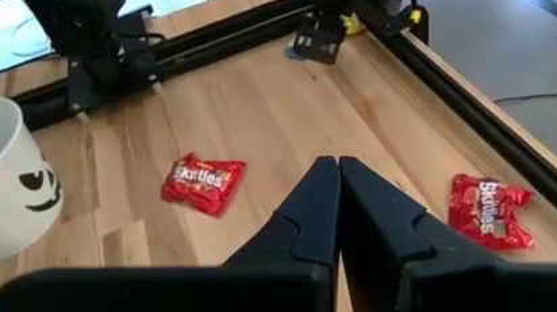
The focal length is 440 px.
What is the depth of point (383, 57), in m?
0.593
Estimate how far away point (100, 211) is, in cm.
47.9
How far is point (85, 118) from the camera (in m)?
0.595
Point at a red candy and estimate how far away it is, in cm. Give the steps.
Position in the image: (200, 183)
Opposite edges: (193, 207), (208, 161)
Size in the image = √((208 - 193)² + (207 - 161)²) = 48 px
Real size ≈ 5.2 cm
Distance = focal length · real size / size in the image = 440 · 5.2 / 48 = 47.7 cm
